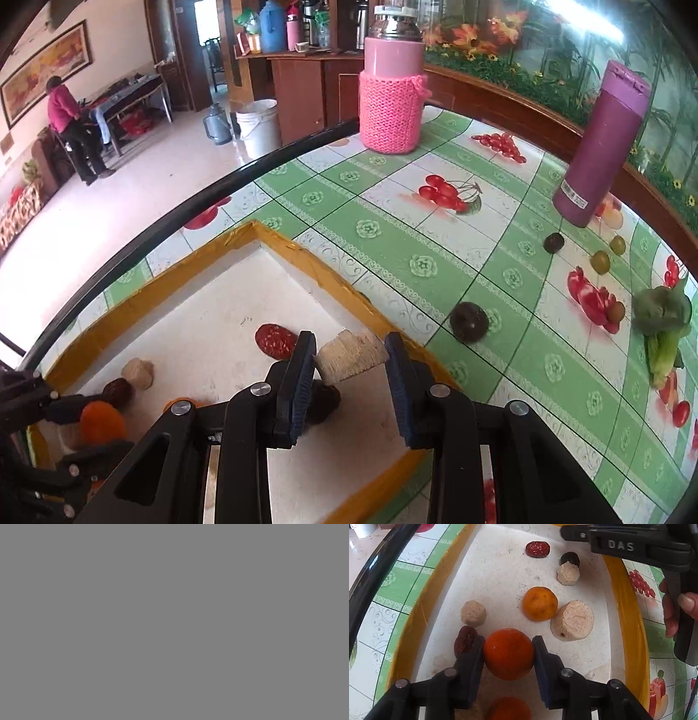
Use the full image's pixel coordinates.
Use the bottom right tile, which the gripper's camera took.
breadth of the lighter orange tangerine at (539, 603) ... 1.3 inches
grip width for the deep orange tangerine at (508, 653) ... 1.2 inches
the dark round fruit at (570, 559) observed depth ... 7.3 inches
foreground pick, the deep orange tangerine at (508, 653) vs the dark red date at (465, 641) ... The deep orange tangerine
